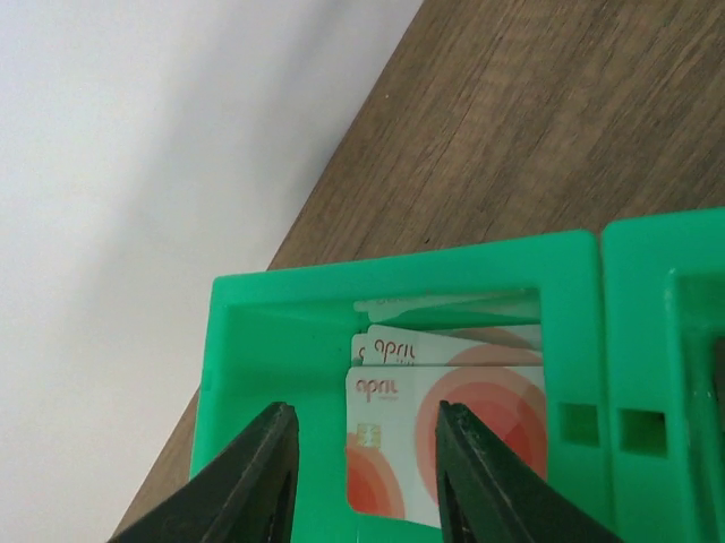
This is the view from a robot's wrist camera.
What's the z-distance of the spot at (351, 404) from the camera? (Unit: cm)
Answer:
Somewhere near 18.4 cm.
From where the camera stands, is the spot at (60, 25) or the spot at (274, 192) closer?
Answer:
That's the spot at (60, 25).
What depth would a depth sensor at the camera report for the spot at (563, 126)? (Unit: cm)
Answer:
The camera is 16.8 cm from the spot at (563, 126).
am i right that the spot at (75, 19) is further from camera than the spot at (449, 87)
True or false?
Answer:
False.
Depth estimate for the spot at (632, 233), please. (Unit: cm)
Answer:
It's about 7.5 cm away.
